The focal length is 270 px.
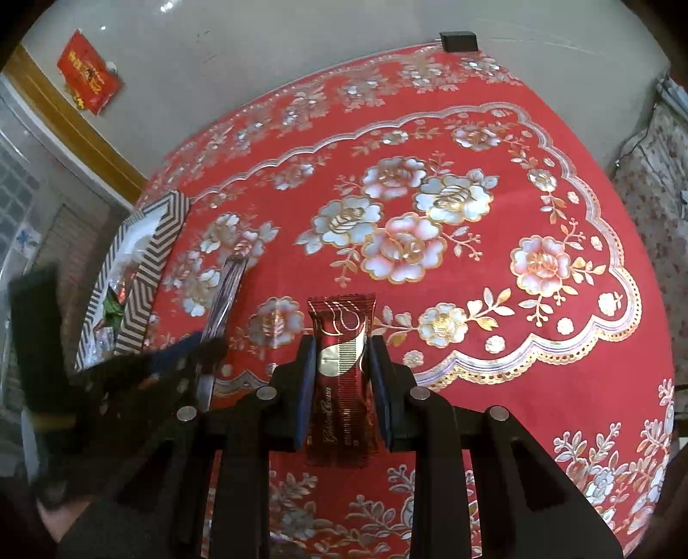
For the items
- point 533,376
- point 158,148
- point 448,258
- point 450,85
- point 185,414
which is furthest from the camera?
point 158,148

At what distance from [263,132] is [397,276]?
340 millimetres

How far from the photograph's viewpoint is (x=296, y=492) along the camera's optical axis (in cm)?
13.6

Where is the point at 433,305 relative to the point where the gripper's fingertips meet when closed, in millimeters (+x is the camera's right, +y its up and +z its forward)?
(58, 21, 33)

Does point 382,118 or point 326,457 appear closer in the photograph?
point 326,457

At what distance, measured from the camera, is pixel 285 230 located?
0.785 ft

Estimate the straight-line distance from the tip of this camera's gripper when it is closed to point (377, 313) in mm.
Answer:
52

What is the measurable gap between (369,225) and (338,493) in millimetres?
197

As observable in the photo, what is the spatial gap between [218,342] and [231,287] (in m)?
0.048

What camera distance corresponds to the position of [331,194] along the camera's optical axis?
23.8cm

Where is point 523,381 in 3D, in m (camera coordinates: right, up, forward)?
(0.107, -0.058, 0.120)

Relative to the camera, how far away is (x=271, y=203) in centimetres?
26.6

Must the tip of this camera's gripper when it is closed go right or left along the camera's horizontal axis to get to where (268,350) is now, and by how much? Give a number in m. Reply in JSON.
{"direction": "left", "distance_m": 0.056}

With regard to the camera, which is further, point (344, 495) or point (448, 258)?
point (448, 258)

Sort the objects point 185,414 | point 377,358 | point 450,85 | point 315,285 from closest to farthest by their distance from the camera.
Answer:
point 185,414 < point 377,358 < point 315,285 < point 450,85

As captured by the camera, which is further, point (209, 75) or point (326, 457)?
point (209, 75)

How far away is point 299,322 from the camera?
0.192m

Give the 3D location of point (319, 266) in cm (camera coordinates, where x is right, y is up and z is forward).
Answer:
(-1.7, 1.2, 20.7)

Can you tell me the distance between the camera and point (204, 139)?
484 millimetres

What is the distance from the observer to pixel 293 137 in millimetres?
318

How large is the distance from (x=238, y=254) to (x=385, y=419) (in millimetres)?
225

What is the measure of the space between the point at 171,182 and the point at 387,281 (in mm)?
507

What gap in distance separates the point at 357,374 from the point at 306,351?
2.5 centimetres

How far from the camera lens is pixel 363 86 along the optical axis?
330 millimetres

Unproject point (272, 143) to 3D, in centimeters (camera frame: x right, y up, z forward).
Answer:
(-9.6, 19.5, 33.1)

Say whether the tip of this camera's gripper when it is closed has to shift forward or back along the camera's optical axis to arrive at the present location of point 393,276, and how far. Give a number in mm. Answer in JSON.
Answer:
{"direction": "forward", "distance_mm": 52}

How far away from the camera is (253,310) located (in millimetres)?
213
